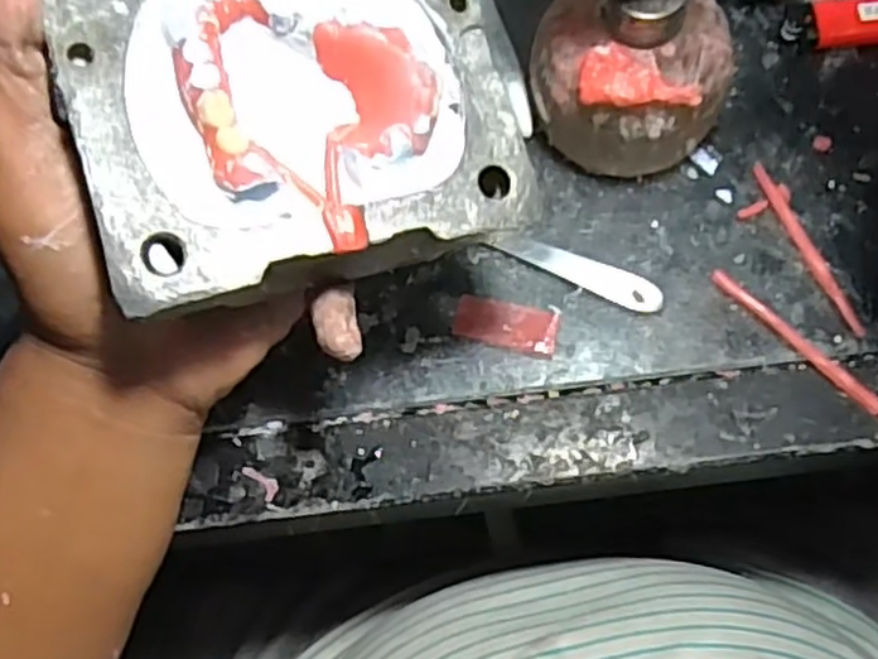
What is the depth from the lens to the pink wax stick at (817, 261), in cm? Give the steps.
Edge pixels: (756, 163), (857, 338)
Physical size across the view ≈ 7.9 cm
Size in the image = √((857 − 756)² + (338 − 163)²) = 202 px
Focal length ≈ 880 px
Depth = focal length × physical size ÷ size in the image = 880 × 7.9 ÷ 202 = 34.4 cm
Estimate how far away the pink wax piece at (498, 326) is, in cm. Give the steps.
Edge pixels: (453, 315), (557, 336)
Physical size across the view ≈ 4.1 cm
Size in the image = √((557 − 453)² + (336 − 315)²) = 106 px
Depth = focal length × physical size ÷ size in the image = 880 × 4.1 ÷ 106 = 34.0 cm
